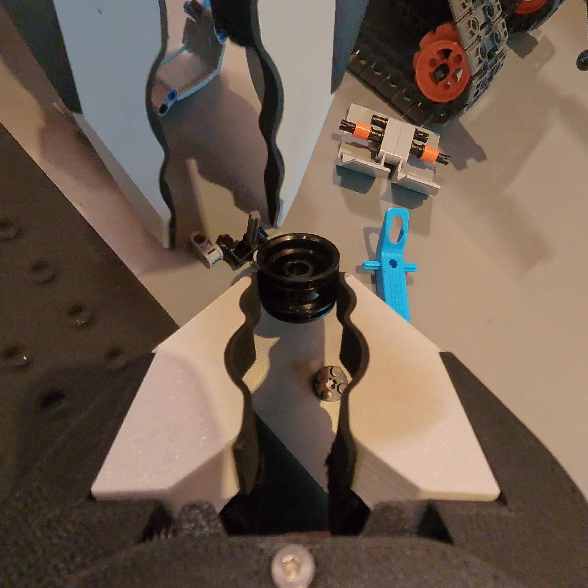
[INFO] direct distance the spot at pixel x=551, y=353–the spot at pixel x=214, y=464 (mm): 198
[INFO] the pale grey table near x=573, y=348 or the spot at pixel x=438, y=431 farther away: pale grey table near x=573, y=348
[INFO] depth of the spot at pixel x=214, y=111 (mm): 200
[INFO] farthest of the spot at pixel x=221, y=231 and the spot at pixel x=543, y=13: spot at pixel x=543, y=13
